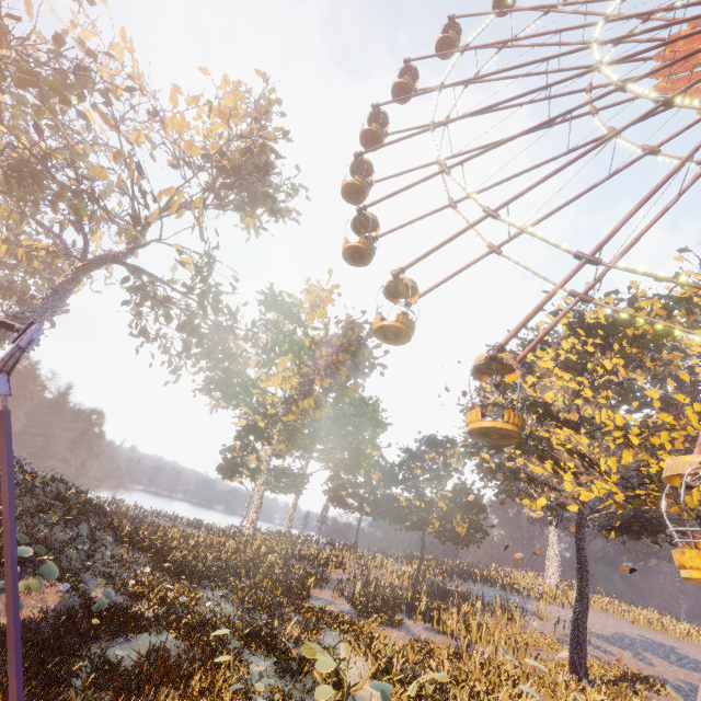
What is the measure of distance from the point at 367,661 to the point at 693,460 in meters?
12.8

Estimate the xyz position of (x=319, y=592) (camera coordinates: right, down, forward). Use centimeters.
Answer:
(-200, 1549, 2248)

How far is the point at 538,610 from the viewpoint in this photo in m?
27.4

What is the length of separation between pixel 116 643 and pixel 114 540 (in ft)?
25.1

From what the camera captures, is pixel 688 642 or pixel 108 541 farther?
pixel 688 642

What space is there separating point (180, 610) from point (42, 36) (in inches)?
1099

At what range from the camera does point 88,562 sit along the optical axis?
14555 millimetres

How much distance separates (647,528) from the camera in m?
20.2

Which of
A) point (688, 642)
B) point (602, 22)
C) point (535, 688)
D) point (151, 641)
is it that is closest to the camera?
point (151, 641)

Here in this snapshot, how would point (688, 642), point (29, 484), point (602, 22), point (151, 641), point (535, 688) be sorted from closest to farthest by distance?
point (151, 641)
point (535, 688)
point (29, 484)
point (602, 22)
point (688, 642)

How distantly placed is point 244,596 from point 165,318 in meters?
20.6

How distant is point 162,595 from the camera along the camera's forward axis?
46.9 ft

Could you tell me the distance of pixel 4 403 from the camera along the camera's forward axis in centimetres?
516

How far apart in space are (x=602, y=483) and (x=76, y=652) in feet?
67.7

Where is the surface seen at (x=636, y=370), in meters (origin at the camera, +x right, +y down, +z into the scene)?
(16.52, 1.17, 20.22)

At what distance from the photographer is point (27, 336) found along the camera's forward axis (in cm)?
544

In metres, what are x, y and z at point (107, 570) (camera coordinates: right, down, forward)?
(-10.56, 9.56, 15.26)

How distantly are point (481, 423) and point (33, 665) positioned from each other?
1317 centimetres

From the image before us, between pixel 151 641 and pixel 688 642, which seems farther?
pixel 688 642

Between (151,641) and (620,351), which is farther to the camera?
(620,351)

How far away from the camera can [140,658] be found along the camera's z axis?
10.1 m

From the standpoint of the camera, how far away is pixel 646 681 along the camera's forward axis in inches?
734

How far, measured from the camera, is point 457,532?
1077 inches
